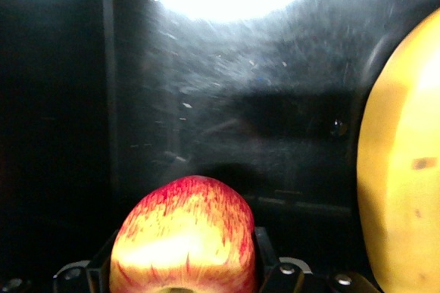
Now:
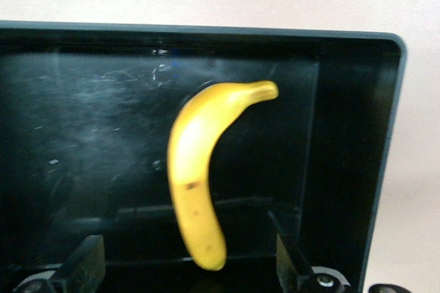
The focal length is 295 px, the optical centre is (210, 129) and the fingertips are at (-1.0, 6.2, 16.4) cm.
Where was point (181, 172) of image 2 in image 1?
[411, 135]
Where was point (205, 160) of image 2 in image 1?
out of view
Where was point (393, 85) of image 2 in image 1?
out of view
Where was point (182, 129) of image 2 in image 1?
[427, 55]
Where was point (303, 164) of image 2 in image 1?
out of view
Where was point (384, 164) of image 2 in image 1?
out of view
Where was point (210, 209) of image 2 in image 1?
[439, 213]
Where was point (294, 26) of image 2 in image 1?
out of view
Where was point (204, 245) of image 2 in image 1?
[416, 271]
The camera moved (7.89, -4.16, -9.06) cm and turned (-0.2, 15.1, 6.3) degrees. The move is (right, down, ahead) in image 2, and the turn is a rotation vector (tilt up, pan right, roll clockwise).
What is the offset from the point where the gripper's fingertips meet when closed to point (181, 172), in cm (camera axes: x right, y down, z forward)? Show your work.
Match in image 1: (411, 135)
Lens distortion: small
With the camera's turn undone = (411, 135) rotated by (0.2, -15.1, -6.3) degrees = (312, 118)
Disparity in x = 312 - 181 = 131 px
Pixels from centre = 312 - 210 = 102 px
Depth = (focal length * move right - pixels from centre * move ahead) / disparity = (295 * 7.89 - 102 * (-9.06)) / 131 = (2327.55 - (-924.12)) / 131 = 3251.67 / 131 = 24.8 cm
Right of the camera = (x - centre x) * depth / focal length = (181 - 210) * 24.8 / 295 = -2.4 cm
Down from the camera = (y - centre y) * depth / focal length = (172 - 129) * 24.8 / 295 = 3.6 cm
From the fingertips = (right, down, depth) - fingertips = (-2.4, 3.6, 24.8) - (-1.0, 6.2, 16.4) = (-1.4, -2.6, 8.4) cm
Would closing now pinch that exact spot? no
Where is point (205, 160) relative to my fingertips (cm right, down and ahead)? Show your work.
Match in image 1: out of view, so can't triangulate
Depth ≈ 25.3 cm
Right of the camera = (x - centre x) * depth / focal length = (205 - 210) * 25.3 / 295 = -0.4 cm
Down from the camera = (y - centre y) * depth / focal length = (160 - 129) * 25.3 / 295 = 2.7 cm
From the fingertips = (right, down, depth) - fingertips = (-0.4, 2.7, 25.3) - (-1.0, 6.2, 16.4) = (0.6, -3.5, 8.9) cm
Would closing now pinch that exact spot? no
